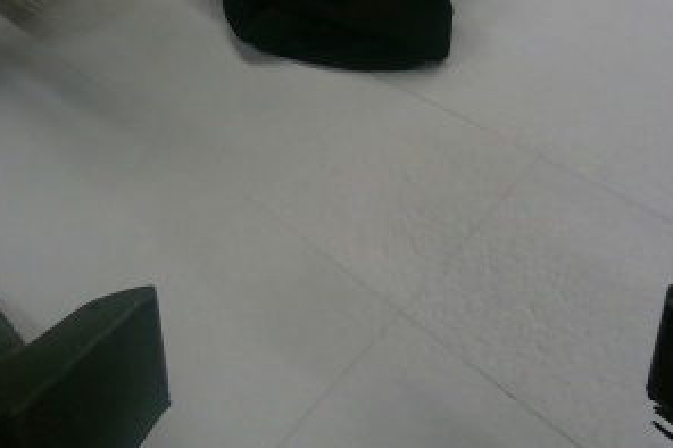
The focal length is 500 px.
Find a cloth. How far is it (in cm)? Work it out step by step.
Location: (339, 30)
Endpoints: (237, 36), (449, 36)
Apparent size = 449 - 237 = 212 px
Physical size ≈ 11.3 cm
Distance from the camera = focal length · physical size / apparent size = 500 · 11.3 / 212 = 26.7 cm
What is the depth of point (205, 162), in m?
0.237
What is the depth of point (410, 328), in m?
0.182
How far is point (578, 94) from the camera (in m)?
0.223
